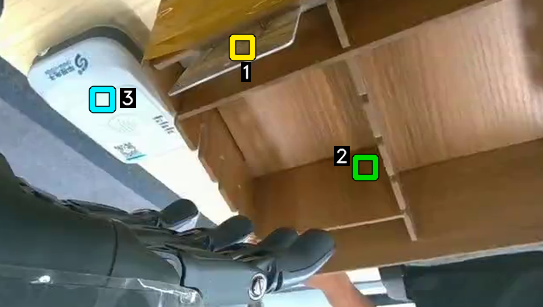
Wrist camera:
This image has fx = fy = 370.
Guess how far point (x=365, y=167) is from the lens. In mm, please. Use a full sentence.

From where the picture was taken, point (x=365, y=167) is about 250 mm away.

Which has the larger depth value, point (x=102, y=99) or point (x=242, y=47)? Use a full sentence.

Given point (x=102, y=99) and point (x=242, y=47), the farther one from the lens is point (x=102, y=99).

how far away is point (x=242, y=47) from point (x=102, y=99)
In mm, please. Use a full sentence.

Measured in 3D, the distance from point (x=102, y=99) to point (x=242, y=47) is 161 mm.

